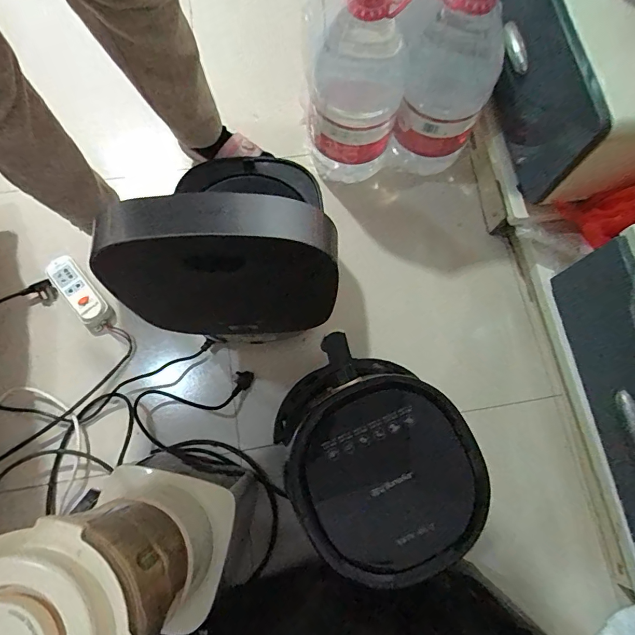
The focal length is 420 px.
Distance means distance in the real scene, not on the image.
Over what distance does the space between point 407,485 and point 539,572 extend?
48.0 cm

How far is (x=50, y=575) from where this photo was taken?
11.03 inches

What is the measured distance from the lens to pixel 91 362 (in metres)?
0.776

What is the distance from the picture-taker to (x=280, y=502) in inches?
28.06

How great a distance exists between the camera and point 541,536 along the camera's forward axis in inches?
29.20

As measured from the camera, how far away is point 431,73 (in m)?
0.724

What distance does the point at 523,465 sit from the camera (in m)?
0.778

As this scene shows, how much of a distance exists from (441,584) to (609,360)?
406mm

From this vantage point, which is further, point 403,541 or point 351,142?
point 351,142

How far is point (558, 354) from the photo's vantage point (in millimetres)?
762

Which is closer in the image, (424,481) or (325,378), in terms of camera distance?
(424,481)

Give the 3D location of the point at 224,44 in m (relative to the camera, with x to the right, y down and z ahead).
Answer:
(-0.277, -0.817, 1.243)

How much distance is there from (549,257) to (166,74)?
28.85 inches

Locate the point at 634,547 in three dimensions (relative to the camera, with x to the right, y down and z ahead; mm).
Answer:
(508, 367, 665)

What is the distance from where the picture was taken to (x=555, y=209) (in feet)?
2.430

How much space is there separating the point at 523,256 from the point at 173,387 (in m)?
0.714

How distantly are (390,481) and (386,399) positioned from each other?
0.296 ft

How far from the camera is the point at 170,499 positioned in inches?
21.40

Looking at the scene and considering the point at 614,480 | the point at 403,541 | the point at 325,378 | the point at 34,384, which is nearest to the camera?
the point at 403,541

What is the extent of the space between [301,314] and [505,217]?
0.487 meters

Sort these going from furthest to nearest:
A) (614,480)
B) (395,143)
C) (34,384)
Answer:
(395,143) > (34,384) > (614,480)

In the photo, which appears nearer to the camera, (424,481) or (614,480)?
(424,481)

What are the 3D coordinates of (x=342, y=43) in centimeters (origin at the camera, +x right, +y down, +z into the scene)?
(3.8, -42.1, 64.0)
